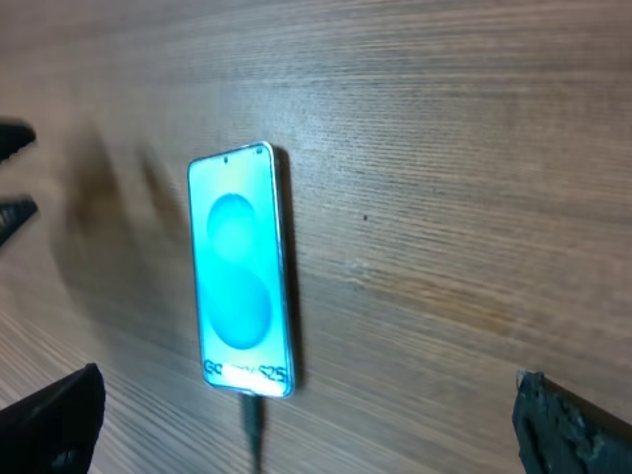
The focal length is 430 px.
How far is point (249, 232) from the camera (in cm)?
24.8
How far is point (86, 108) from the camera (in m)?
0.34
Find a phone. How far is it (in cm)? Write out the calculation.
Location: (233, 177)
Edge pixels: (231, 150), (249, 393)
Apparent span = sqrt((249 - 231)^2 + (393 - 150)^2) = 244 px
True span: about 14.3 cm
Depth = focal length * true span / apparent span = 430 * 14.3 / 244 = 25.2 cm
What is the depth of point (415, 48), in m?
0.21
